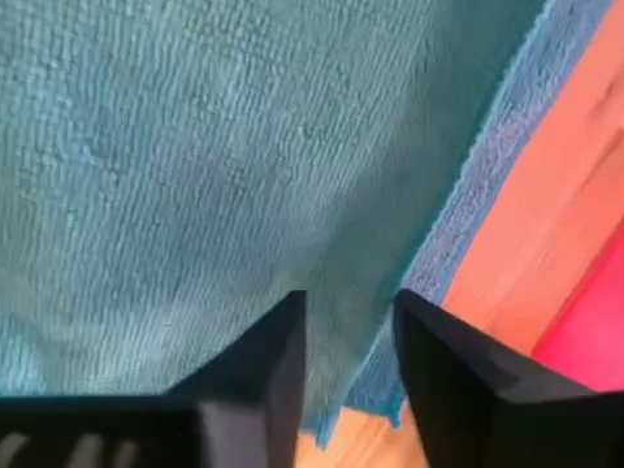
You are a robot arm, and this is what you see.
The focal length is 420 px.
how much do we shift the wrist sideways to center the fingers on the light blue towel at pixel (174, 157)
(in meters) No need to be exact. Left: 0.04 meters.
